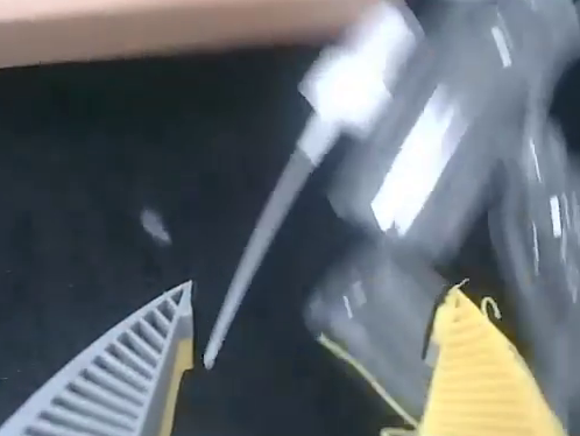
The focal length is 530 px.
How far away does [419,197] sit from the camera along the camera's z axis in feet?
0.648

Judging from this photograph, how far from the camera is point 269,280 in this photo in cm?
19.9

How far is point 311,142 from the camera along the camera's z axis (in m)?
0.195

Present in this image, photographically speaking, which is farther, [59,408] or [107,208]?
[107,208]

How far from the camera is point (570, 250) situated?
0.663 ft

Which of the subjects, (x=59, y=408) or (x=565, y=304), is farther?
(x=565, y=304)

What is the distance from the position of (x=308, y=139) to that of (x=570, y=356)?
0.127 metres

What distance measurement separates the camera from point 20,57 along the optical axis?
169 mm

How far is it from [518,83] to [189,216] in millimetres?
128

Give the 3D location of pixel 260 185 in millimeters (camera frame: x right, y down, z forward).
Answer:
(-11, -12, 196)

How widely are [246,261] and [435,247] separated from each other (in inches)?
2.76

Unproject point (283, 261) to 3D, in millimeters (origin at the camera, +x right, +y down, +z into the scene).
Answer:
(-2, 16, 199)

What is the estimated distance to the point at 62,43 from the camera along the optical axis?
161 millimetres

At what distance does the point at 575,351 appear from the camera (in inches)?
8.05

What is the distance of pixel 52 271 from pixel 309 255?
98 millimetres

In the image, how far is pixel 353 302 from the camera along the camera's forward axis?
0.658ft

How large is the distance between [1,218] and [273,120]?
10.9cm

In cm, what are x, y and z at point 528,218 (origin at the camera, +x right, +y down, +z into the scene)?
(8.7, 0.0, 20.0)

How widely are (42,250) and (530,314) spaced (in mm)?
185

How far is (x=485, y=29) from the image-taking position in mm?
193
